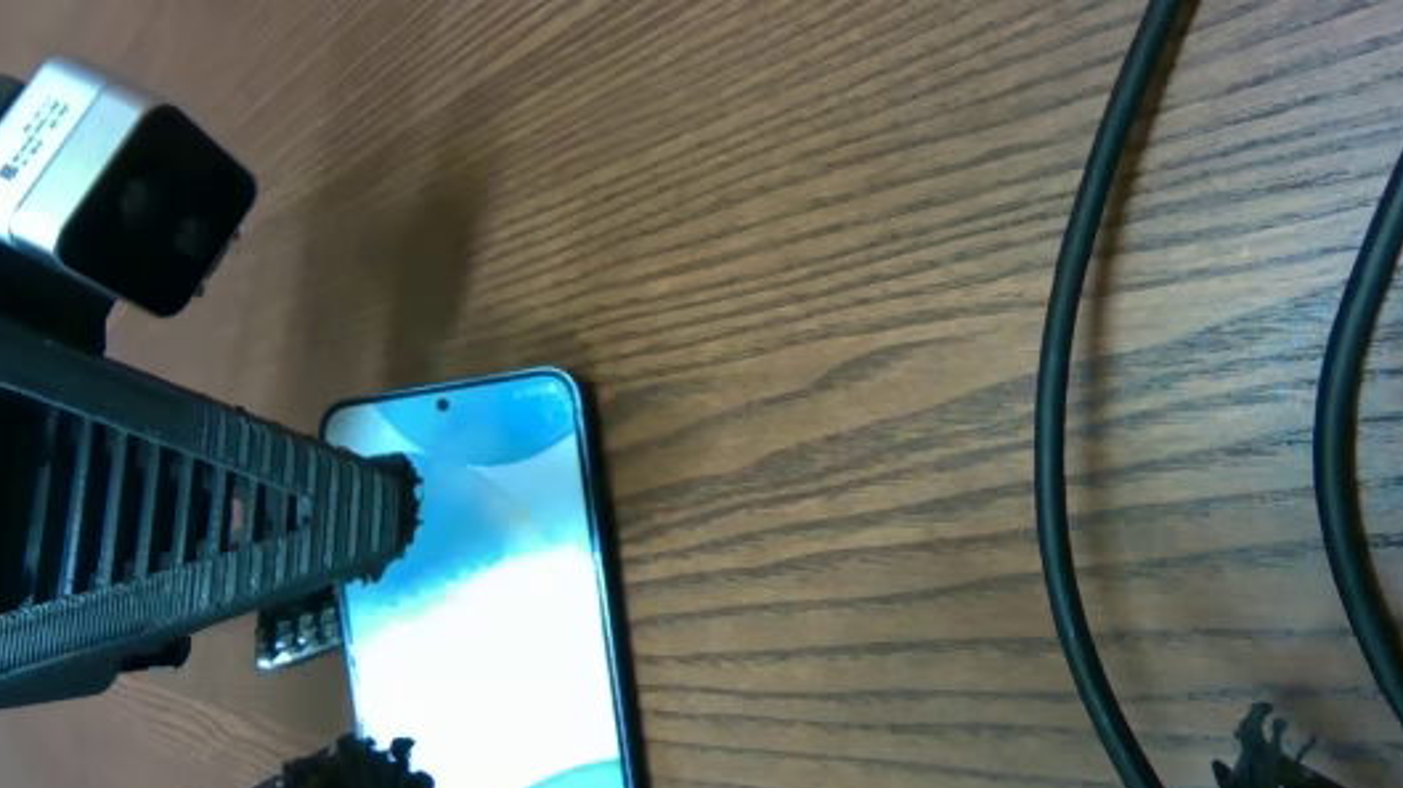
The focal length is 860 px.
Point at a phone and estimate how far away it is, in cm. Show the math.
Pixel: (484, 627)
Endpoints: (355, 696), (625, 656)
Span in the image = √((625 - 355)² + (696 - 656)²) = 273 px
Real span ≈ 7.4 cm
Depth = focal length × real span / span in the image = 860 × 7.4 / 273 = 23.3 cm
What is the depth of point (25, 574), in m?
0.136
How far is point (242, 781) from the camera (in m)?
0.413
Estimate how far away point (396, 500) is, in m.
0.148
